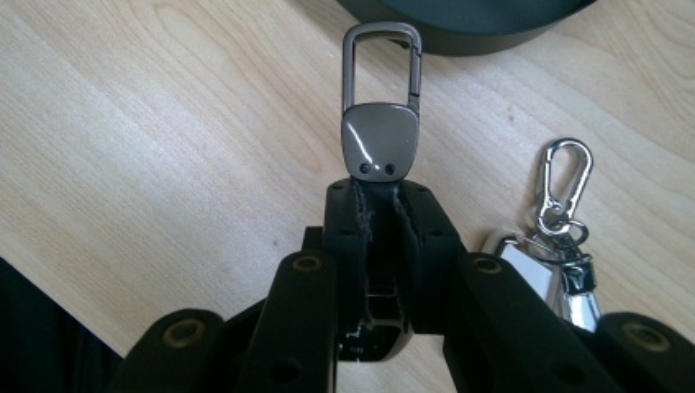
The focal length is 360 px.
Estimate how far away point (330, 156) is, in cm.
16.6
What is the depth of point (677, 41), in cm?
16.4
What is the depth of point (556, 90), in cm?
16.5
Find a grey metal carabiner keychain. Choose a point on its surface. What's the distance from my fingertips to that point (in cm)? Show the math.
Where the fingertips would meet: pixel (375, 217), depth ≈ 11.2 cm
Grey metal carabiner keychain: pixel (379, 130), depth ≈ 9.8 cm
Forward = object depth - fingertip depth = 9.8 - 11.2 = -1.4 cm
Right of the fingertips ≈ 0.0 cm
Down from the fingertips ≈ -2.5 cm
Straight-line distance = √(forward² + right² + down²) = √((-1.4)² + 0.0² + (-2.5)²) = 2.9 cm
